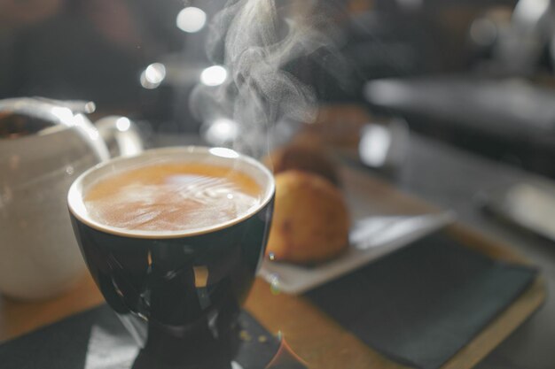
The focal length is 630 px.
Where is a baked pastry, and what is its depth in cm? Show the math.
Position in the image: (307, 219)
Opposite edges: (305, 172), (308, 263)
Span in the image = √((308 - 305)² + (263 - 172)²) = 91 px
True span ≈ 5.3 cm
Distance = focal length · true span / span in the image = 630 · 5.3 / 91 = 36.7 cm
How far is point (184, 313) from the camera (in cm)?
27.1
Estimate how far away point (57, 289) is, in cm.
32.1
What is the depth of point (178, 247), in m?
0.25
